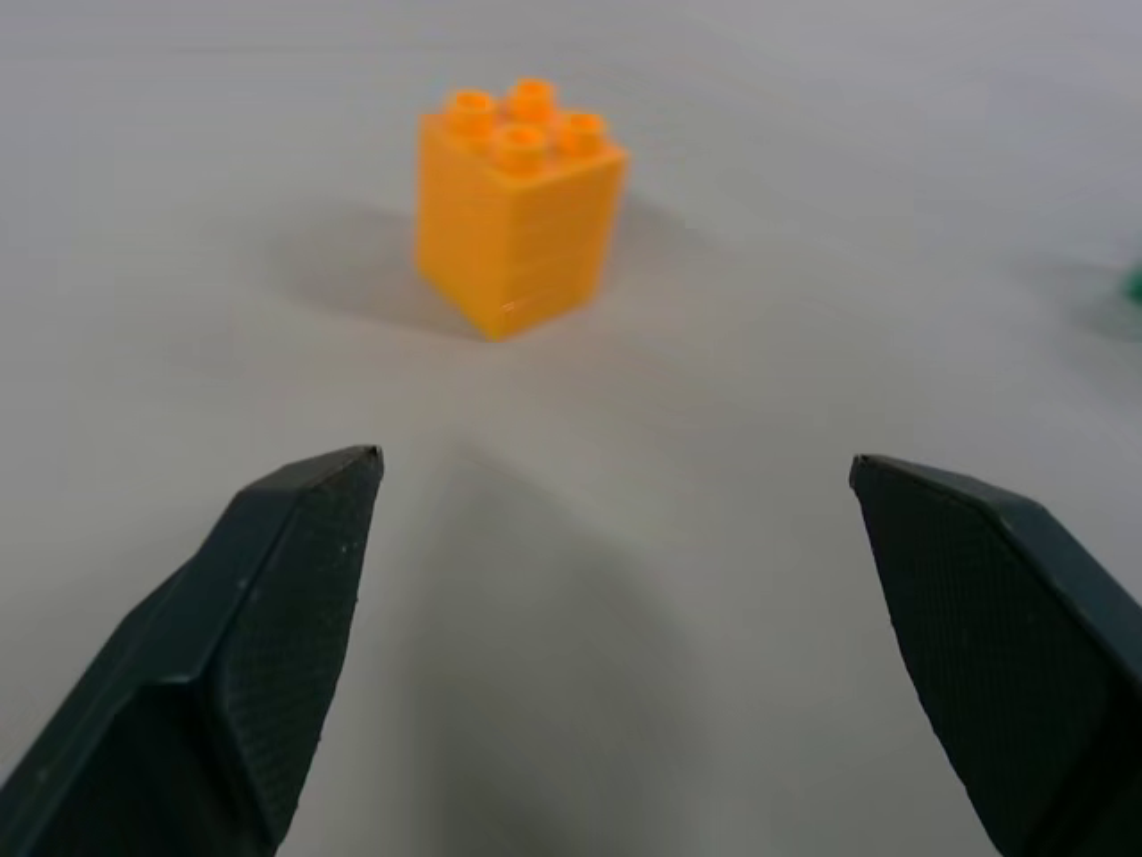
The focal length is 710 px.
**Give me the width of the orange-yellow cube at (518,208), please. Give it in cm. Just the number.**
4.5

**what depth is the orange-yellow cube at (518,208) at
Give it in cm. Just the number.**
14.1

